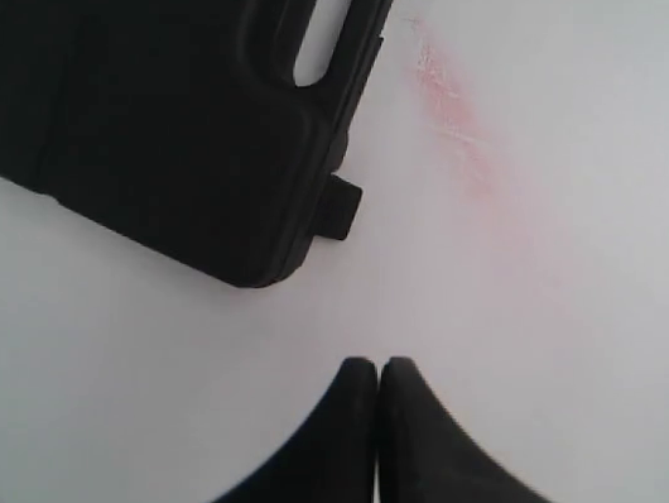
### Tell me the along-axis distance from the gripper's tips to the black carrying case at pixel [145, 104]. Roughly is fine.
The black carrying case lies ahead of the gripper tips, along the gripper axis, by 17 centimetres.

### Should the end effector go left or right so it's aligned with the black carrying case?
Horizontally, the black carrying case is offset from the gripper to the left.

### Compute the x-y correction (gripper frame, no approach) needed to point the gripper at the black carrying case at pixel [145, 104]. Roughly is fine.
To line the gripper up with the black carrying case at pixel [145, 104] in its own frame, it should move 9 centimetres left and 4 centimetres up.

